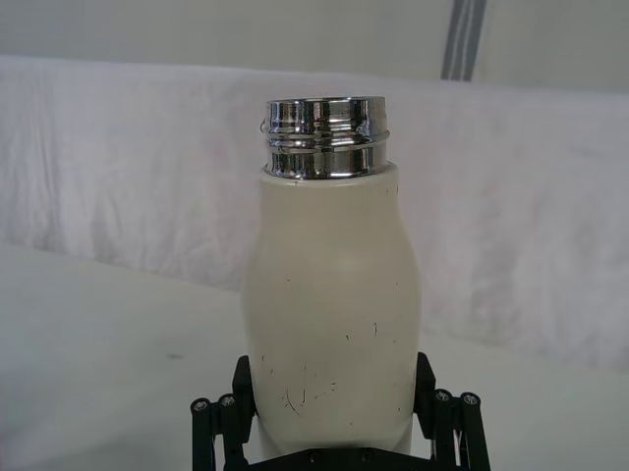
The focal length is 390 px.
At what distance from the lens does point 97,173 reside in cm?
63.7

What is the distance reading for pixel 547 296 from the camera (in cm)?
49.5

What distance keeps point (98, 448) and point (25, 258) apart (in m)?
0.462

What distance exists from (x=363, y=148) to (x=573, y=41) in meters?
0.683

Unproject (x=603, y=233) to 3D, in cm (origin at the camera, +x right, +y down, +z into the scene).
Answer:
(34.3, -1.0, 46.0)

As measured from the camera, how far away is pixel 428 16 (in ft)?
2.152

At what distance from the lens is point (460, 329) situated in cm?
53.8

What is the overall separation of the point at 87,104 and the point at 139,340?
41.1 cm

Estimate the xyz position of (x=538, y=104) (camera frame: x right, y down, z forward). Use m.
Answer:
(0.256, -0.160, 0.447)

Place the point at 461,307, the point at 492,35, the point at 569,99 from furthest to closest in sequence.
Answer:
the point at 492,35 > the point at 461,307 > the point at 569,99

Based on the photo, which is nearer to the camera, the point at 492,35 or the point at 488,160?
the point at 488,160

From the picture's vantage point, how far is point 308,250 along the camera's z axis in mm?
117

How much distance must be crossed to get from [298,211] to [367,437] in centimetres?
8.5

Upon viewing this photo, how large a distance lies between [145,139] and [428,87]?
422 millimetres

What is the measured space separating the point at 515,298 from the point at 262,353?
0.467 metres

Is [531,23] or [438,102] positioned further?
[531,23]

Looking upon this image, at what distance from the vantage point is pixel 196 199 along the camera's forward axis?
599 mm

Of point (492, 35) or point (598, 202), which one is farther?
point (492, 35)

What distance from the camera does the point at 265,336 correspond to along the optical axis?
13.0 centimetres

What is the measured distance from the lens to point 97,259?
685 millimetres

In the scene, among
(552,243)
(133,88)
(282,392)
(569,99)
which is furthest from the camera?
(133,88)

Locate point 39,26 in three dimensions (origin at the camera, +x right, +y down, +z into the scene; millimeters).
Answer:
(-616, -479, 852)

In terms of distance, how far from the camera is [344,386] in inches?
5.03
